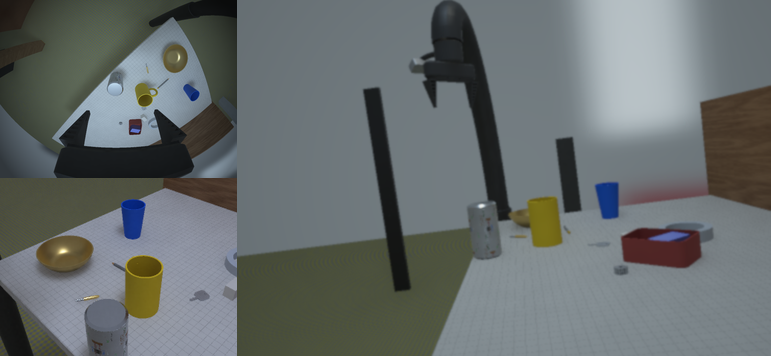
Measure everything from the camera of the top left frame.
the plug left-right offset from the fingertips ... Right: 13.6 centimetres
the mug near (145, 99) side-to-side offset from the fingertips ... Right: 13.3 centimetres
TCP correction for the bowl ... Right: 28.3 centimetres, up: 2.5 centimetres
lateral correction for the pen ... Right: 23.6 centimetres
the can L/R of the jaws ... Left
